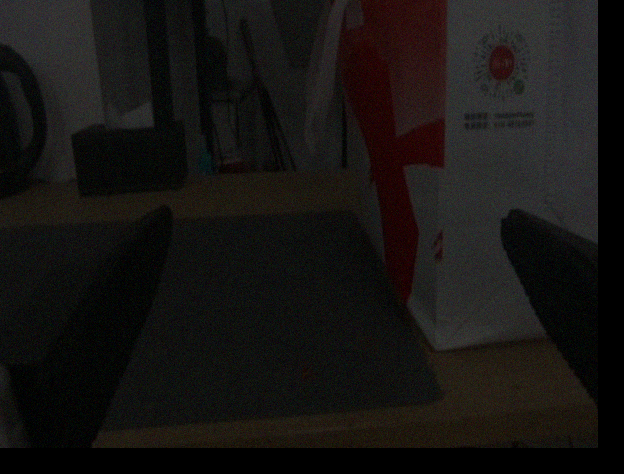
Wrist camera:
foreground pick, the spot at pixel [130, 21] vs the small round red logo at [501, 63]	the small round red logo at [501, 63]
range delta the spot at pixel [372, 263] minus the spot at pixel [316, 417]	0.21 m
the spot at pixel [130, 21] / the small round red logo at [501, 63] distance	0.93 m
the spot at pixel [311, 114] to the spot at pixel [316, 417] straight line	0.22 m
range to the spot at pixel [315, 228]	0.63 m
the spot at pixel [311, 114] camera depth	0.40 m
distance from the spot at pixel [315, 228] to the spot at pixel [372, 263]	0.14 m
